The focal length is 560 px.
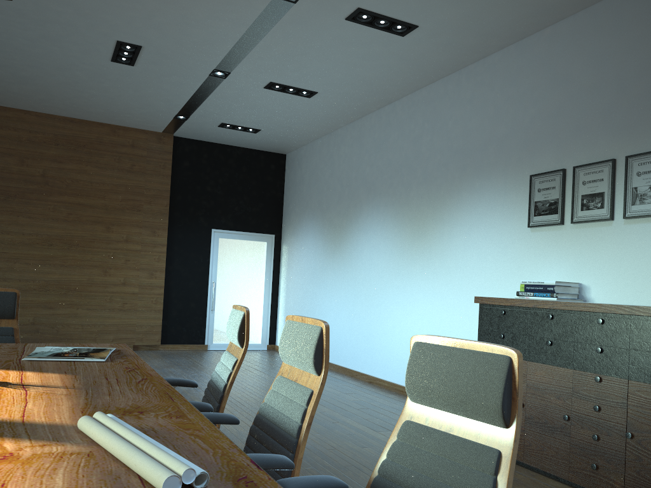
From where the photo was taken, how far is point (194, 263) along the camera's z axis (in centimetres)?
992

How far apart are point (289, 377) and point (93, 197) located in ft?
25.8

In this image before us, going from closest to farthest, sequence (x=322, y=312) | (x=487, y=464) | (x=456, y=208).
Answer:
(x=487, y=464), (x=456, y=208), (x=322, y=312)

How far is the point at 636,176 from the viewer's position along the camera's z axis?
4233mm

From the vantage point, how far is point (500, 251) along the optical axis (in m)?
5.49

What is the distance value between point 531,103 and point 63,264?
284 inches

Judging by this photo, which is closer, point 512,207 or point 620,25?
point 620,25

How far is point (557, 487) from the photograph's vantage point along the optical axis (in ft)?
12.2

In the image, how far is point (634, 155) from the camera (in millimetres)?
4253

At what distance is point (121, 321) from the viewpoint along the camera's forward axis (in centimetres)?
929

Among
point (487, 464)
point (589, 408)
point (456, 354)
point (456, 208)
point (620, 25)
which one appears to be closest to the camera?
point (487, 464)

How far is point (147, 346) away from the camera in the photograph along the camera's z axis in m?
9.54

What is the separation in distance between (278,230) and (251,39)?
5153mm

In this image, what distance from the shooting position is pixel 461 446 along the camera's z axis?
4.92 feet

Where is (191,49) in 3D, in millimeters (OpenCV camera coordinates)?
(-1447, -2371, 6062)

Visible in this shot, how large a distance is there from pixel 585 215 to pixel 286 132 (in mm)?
5612

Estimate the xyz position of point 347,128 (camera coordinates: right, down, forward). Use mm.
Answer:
(332, -2141, 8526)

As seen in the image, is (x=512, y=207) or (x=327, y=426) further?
(x=512, y=207)

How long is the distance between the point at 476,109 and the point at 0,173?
7009mm

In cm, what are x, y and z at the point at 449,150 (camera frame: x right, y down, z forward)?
(139, -133, 629)

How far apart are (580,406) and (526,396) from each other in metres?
0.47

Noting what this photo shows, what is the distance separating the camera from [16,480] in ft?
3.99

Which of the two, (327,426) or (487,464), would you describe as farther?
(327,426)
